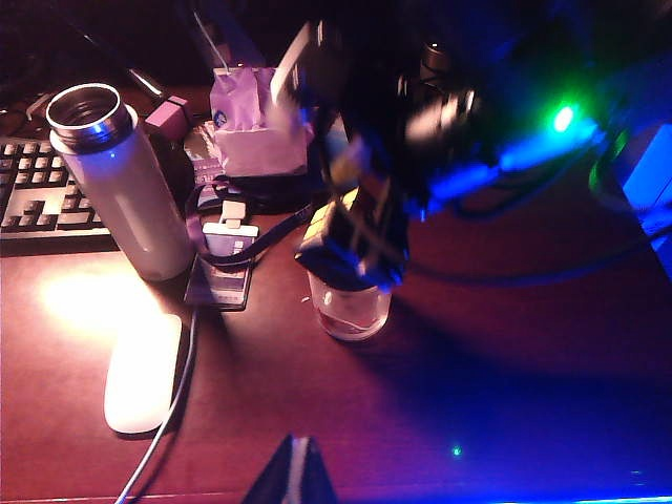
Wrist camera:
To reach the white bottle at pixel (122,179), the hand has to go left.
Counting only the direction the gripper points, the small card at pixel (223,274) is ahead of the jaw tips by 0.365 m.
Along the gripper's pointing direction, the white bottle at pixel (122,179) lies ahead of the fingertips by 0.306 m.
The lateral offset of the small card at pixel (223,274) from the gripper fingertips is 0.123 m left.
